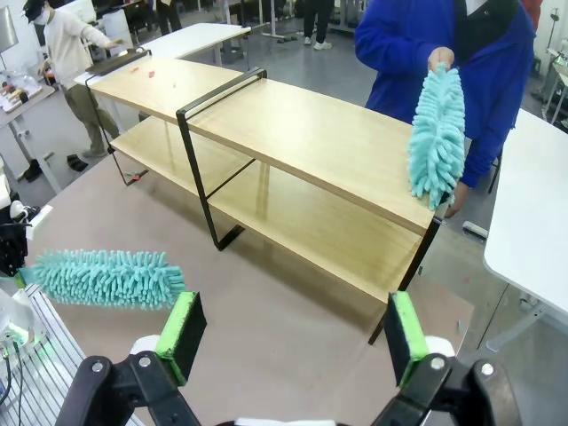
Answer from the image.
**What's the depth to the shelves at [311, 133]?
A. 0.456 meters
B. 1.755 meters
C. 0.232 meters
D. 0.894 meters**
A

**What's the depth to the tabletop at [275, 311]?
A. 0.637 meters
B. 0.294 meters
C. 0.063 meters
D. 0.136 meters**
A

**What's the depth to point [137, 92]?
A. 0.594 meters
B. 0.082 meters
C. 0.158 meters
D. 0.307 meters**
A

**What's the depth to point [290, 115]?
A. 0.491 meters
B. 0.781 meters**
A

**What's the depth to point [264, 112]?
A. 0.500 meters
B. 0.712 meters
C. 1.013 meters
D. 1.440 meters**
A

**What's the depth to point [194, 224]?
A. 0.799 meters
B. 1.254 meters
C. 0.509 meters**
A

